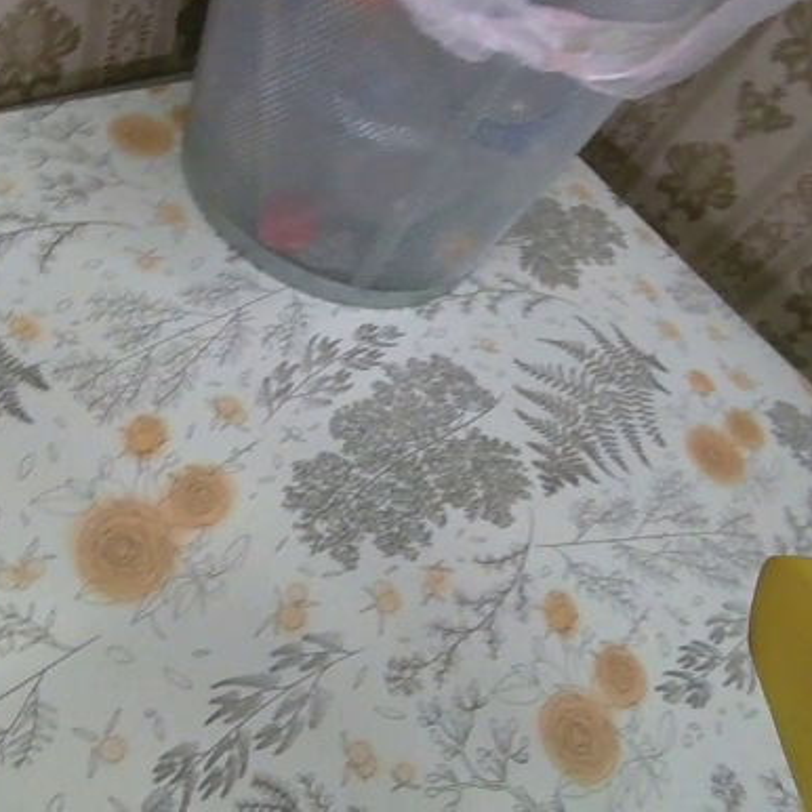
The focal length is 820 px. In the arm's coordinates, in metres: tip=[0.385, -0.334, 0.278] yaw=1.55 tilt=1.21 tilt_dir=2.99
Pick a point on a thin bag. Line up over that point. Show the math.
Thin bag: at (731, 1)
Going straight down, the gripper lands: below the image
Gap right in the image ≈ 0.177 m
Gap up in the image ≈ 0.273 m
Image right, in the arm's axes = (cos(yaw), sin(yaw)) = (cos(1.55), sin(1.55)) = (0.021, 1.000)
Image up, in the arm's axes = (-sin(yaw), cos(yaw)) = (-1.000, 0.021)
Move = gap right · image right + gap up · image up = 0.177 · (0.021, 1.000) + 0.273 · (-1.000, 0.021) = (-0.269, 0.183) m
Target = tip + move = (0.385, -0.334) + (-0.269, 0.183) = (0.116, -0.151) m
Distance to move = √((-0.269)² + 0.183²) = 0.325 m
Already lined up (within 0.02 m)? 0.325 ≥ 0.02, so no
